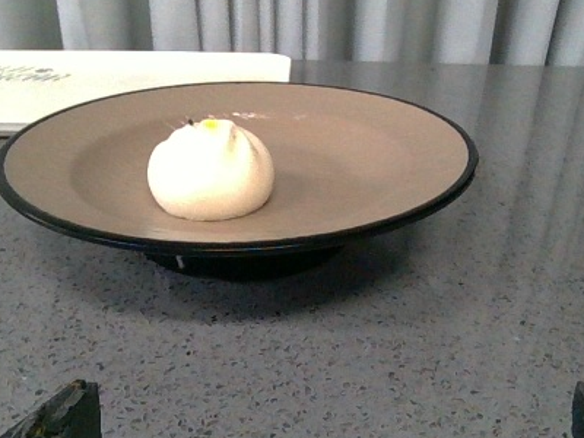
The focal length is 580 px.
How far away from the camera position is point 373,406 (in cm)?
18.9

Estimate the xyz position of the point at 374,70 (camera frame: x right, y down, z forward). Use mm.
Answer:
(92, -165, 670)

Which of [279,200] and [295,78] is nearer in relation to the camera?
[279,200]

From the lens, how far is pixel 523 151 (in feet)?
1.40

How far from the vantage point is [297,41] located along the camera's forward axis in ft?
2.30

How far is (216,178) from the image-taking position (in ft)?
0.82

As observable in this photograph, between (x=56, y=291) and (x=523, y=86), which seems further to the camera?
(x=523, y=86)

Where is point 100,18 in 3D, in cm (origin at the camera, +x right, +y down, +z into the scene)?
(-22.7, -23.7, 70.1)

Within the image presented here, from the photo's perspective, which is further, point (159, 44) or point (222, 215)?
point (159, 44)

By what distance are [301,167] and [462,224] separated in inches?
3.67

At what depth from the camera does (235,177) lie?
254mm

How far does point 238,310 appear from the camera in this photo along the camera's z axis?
0.784ft

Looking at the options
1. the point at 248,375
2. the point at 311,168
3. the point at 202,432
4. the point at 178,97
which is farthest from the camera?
the point at 178,97

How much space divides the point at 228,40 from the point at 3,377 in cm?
57.1

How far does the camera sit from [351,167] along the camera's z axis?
322mm

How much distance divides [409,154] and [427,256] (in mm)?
53

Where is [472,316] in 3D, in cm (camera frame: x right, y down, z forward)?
(7.4, 4.0, 23.9)

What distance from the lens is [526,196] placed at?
0.35 meters

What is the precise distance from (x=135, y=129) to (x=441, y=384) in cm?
22.8

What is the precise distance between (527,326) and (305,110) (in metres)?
0.19

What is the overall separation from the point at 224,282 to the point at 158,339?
4.7 cm

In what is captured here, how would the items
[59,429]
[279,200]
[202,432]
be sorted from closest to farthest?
[59,429] → [202,432] → [279,200]

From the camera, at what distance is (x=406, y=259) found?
0.28 m
